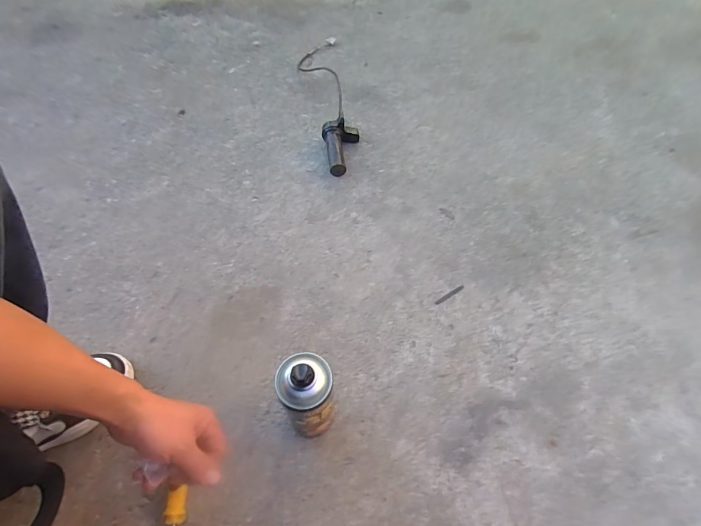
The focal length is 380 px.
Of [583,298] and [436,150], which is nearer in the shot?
[583,298]

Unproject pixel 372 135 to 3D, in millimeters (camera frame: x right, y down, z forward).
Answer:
(48, -284, 853)

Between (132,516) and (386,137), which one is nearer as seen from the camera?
(132,516)

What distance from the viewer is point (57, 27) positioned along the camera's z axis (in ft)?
3.50

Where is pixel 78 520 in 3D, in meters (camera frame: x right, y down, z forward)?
(-0.335, 0.317, 0.472)

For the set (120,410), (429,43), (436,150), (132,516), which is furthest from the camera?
(429,43)

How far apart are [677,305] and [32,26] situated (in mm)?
1654

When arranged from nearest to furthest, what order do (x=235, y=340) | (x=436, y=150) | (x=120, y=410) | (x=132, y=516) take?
(x=120, y=410)
(x=132, y=516)
(x=235, y=340)
(x=436, y=150)

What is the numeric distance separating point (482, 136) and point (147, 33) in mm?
937

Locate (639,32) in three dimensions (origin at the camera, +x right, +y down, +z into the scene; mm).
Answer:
(865, -691, 1151)

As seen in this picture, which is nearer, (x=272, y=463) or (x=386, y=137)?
(x=272, y=463)

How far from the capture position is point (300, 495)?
0.49 m

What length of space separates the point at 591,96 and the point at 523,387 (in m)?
0.81

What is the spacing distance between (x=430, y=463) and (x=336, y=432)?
132 mm

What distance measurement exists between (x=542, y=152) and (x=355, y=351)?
24.34 inches

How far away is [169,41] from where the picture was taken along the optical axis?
1.03 metres

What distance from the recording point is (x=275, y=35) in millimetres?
1034

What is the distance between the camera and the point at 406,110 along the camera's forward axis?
90.5cm

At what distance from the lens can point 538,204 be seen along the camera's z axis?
2.510 ft

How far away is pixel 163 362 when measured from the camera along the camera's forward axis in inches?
22.97

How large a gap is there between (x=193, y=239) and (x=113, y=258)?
0.14m

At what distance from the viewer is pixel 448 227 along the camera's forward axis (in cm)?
72.9

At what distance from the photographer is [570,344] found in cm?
60.2
